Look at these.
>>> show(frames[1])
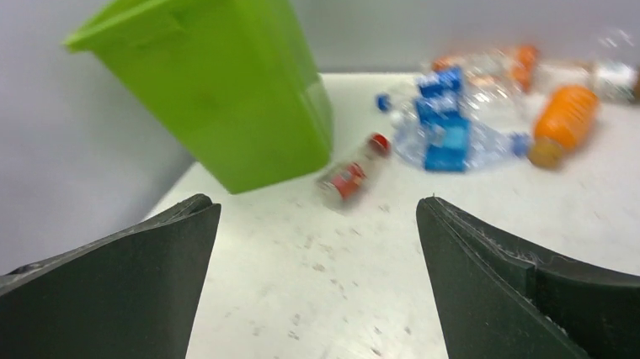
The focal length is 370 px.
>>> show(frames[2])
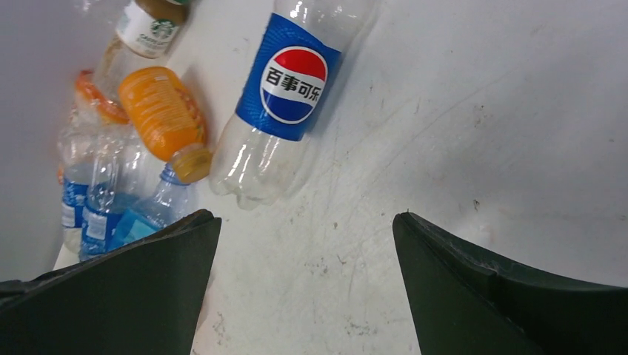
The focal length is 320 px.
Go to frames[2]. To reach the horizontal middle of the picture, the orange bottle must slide right.
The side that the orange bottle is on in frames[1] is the right.
